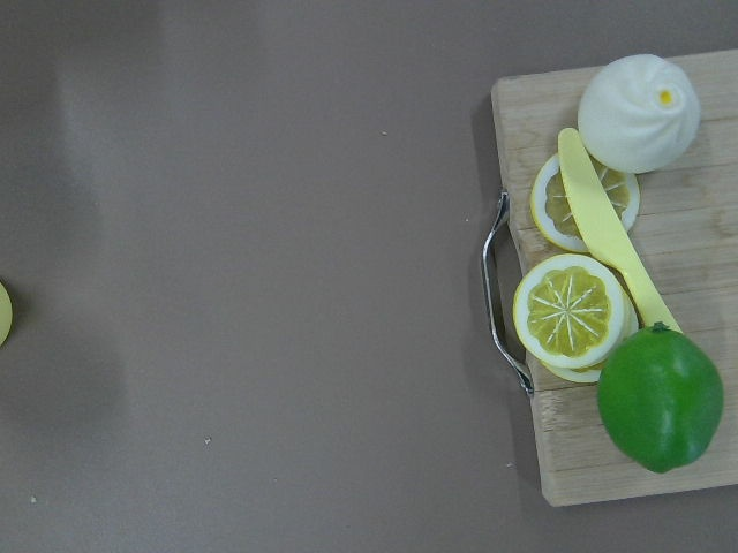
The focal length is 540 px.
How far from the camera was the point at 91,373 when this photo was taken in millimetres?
309

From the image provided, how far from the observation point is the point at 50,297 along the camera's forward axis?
1.019 feet

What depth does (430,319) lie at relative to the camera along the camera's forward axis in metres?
0.306

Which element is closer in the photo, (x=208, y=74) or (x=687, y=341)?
(x=687, y=341)

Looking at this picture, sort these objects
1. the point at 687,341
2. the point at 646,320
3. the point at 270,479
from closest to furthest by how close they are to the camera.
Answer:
the point at 687,341, the point at 646,320, the point at 270,479

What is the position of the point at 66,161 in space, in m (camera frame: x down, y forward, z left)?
(-0.069, 0.312, 0.177)

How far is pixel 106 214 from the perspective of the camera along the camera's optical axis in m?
0.311

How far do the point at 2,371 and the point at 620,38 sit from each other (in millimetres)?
407

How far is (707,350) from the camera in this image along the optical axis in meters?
0.291

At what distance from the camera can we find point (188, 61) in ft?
1.024

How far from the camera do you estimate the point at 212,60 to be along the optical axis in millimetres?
312

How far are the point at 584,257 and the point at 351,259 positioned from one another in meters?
0.125

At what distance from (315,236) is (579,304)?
0.148m

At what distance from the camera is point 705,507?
301 millimetres

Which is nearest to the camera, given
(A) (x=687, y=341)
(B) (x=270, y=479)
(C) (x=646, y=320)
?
(A) (x=687, y=341)

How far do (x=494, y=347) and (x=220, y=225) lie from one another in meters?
0.172

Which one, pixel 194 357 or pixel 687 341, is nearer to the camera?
pixel 687 341

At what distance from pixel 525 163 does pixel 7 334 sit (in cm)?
30.8

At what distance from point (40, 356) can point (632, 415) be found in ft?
1.046

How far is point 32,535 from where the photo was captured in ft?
1.005

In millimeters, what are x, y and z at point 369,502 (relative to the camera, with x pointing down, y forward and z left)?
(127, 305, 0)

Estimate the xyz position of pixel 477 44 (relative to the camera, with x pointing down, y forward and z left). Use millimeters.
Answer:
(-136, 309, -63)

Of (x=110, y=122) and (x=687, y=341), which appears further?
(x=110, y=122)
